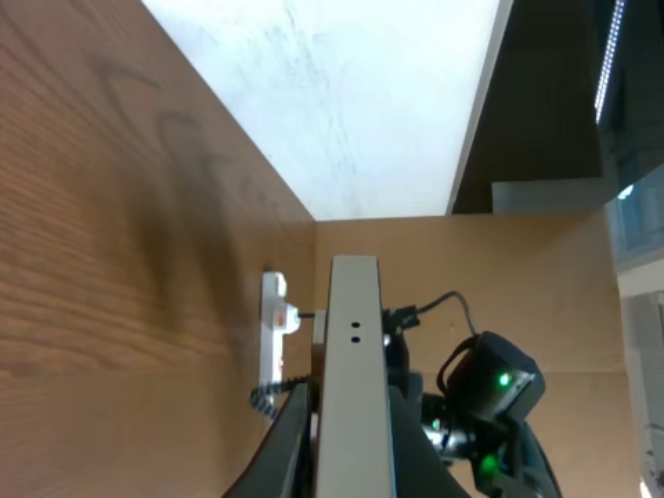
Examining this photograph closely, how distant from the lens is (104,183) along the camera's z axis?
0.395 m

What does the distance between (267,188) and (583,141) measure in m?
0.849

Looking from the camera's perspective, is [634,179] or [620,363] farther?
[634,179]

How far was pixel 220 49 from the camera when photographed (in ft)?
1.732

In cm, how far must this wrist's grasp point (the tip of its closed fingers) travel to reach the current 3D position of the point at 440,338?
108.2

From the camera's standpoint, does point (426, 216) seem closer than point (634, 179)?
Yes

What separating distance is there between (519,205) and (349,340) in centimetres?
121.2

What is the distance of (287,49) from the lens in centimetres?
52.4

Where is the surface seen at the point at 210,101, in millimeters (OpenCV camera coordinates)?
(-161, -198, 613)

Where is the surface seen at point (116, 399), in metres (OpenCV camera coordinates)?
(-0.187, 0.131, 0.402)

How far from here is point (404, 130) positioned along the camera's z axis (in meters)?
0.721

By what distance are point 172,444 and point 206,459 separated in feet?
0.323

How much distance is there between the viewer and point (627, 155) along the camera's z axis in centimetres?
309.2

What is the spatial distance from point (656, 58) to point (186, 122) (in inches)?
103.91

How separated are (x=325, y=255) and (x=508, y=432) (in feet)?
2.883

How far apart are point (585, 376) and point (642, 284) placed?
6.884ft

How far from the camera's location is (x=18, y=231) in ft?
1.013

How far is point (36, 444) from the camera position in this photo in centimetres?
31.8

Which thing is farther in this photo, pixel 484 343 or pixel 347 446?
pixel 484 343

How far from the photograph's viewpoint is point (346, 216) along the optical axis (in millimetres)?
1219

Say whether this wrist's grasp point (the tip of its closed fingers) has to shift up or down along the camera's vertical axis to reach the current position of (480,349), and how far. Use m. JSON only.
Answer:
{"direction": "down", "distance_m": 0.051}

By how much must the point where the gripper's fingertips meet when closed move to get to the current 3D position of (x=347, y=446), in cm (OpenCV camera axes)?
(-0.3, -0.3, -2.4)

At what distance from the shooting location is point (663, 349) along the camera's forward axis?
2.904 meters

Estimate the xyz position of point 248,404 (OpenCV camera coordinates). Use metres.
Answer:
(-0.131, 0.246, 0.719)

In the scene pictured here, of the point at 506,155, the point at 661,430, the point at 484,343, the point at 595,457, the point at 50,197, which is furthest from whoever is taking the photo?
the point at 661,430

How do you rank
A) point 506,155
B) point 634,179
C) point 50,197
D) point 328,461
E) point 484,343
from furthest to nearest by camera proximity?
point 634,179 > point 506,155 > point 484,343 > point 50,197 > point 328,461

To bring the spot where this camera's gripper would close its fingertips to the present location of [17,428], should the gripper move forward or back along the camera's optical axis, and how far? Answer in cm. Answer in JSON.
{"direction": "forward", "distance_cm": 20.9}
